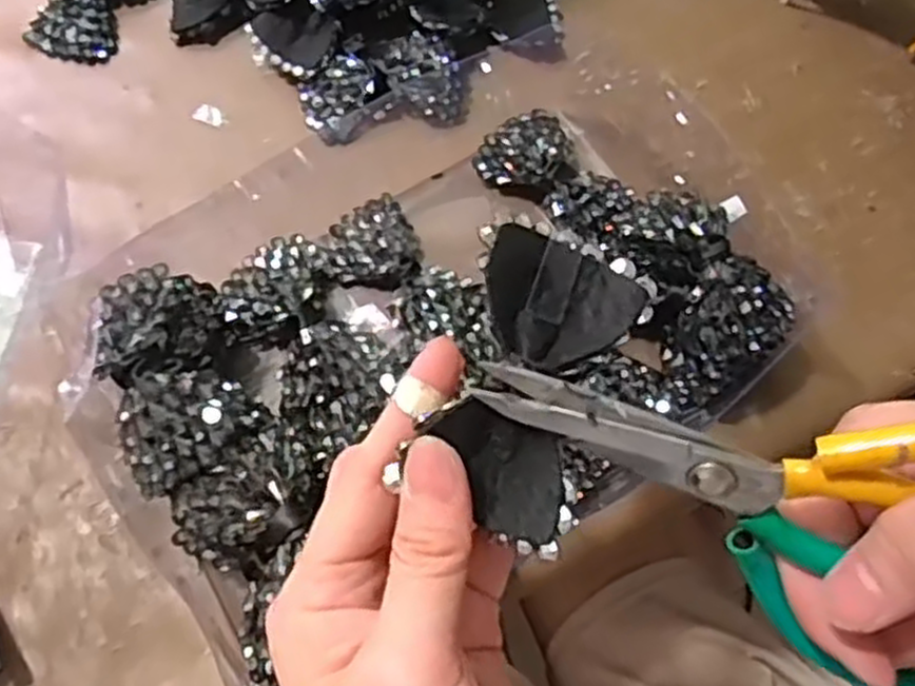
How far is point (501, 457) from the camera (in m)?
0.233
